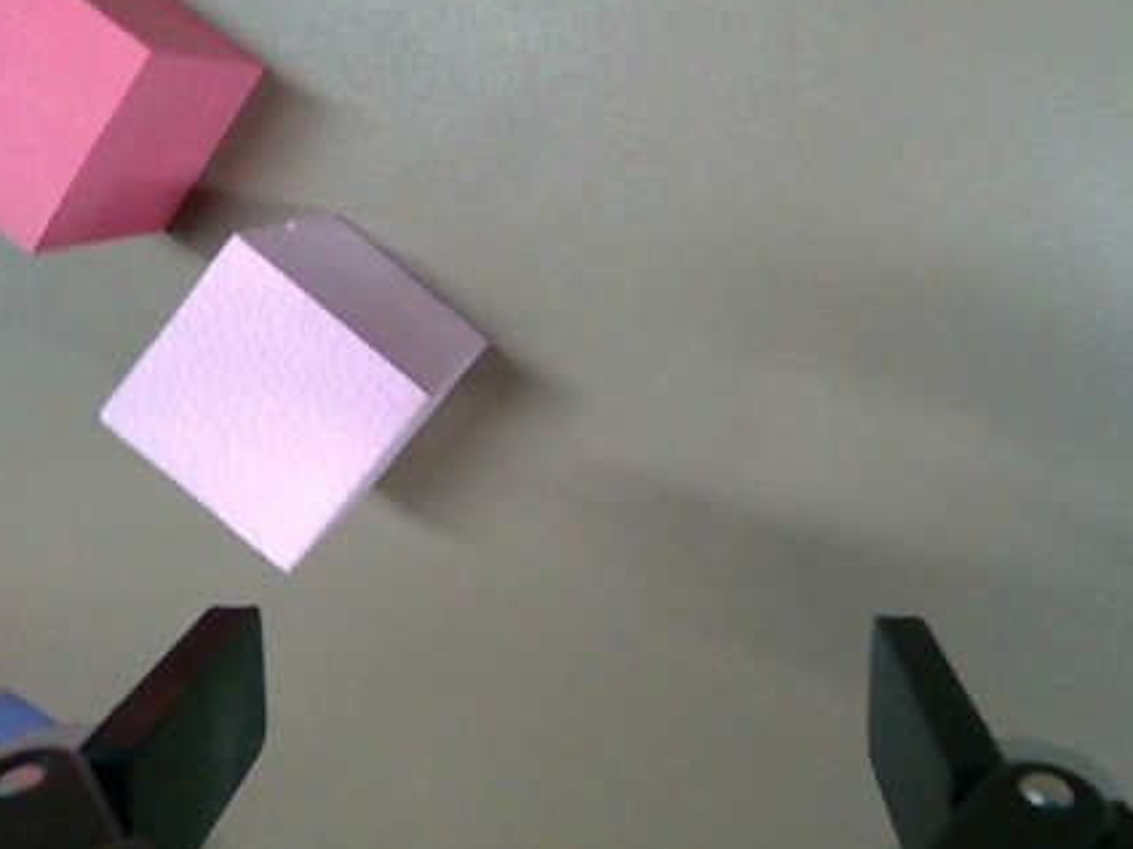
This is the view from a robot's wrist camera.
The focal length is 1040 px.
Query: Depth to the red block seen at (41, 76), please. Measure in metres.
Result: 0.24 metres
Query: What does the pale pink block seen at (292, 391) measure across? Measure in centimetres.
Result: 6 centimetres
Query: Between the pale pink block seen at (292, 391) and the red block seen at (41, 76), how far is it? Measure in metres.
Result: 0.10 metres
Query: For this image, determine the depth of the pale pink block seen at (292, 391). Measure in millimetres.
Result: 248 millimetres
